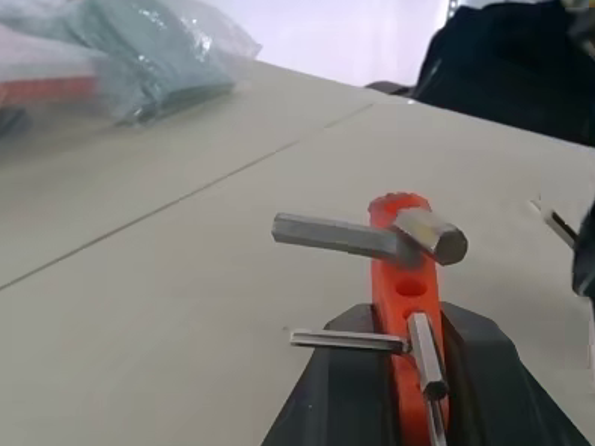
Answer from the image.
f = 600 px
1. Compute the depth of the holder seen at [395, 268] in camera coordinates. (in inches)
3 in
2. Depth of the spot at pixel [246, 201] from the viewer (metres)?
0.38 m
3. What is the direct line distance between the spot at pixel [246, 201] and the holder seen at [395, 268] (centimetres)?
30 cm
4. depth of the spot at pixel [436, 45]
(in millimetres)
1212 mm
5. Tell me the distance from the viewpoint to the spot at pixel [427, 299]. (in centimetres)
8 cm
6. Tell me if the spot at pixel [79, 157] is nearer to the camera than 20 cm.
No
